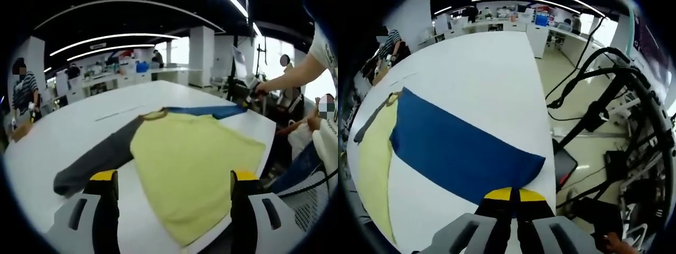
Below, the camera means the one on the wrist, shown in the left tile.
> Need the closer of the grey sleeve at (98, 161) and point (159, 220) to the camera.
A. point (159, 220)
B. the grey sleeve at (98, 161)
A
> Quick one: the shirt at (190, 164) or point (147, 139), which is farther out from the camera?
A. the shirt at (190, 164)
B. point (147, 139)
B
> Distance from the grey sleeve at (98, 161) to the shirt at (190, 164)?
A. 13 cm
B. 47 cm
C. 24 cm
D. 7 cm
C
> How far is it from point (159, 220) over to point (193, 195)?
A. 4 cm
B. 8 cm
B
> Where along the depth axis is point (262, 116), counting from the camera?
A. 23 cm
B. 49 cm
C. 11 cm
B
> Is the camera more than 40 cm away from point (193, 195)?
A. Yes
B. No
B
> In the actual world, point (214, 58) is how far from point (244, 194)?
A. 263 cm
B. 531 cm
B
